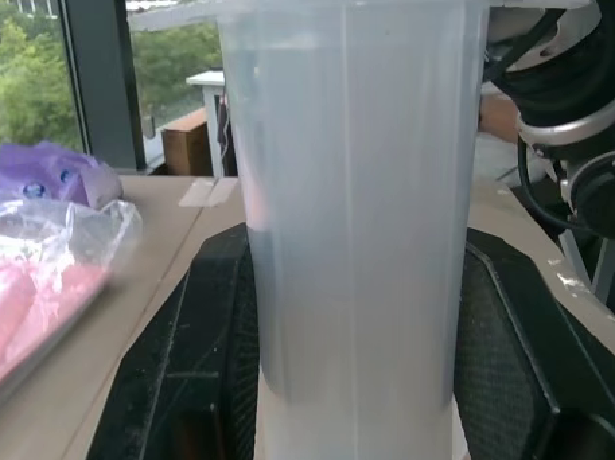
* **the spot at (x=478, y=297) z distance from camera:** 77 mm
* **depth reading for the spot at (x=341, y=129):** 67 mm
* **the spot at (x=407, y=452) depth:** 87 mm
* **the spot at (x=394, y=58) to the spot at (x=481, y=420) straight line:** 51 mm
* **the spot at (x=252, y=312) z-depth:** 82 mm
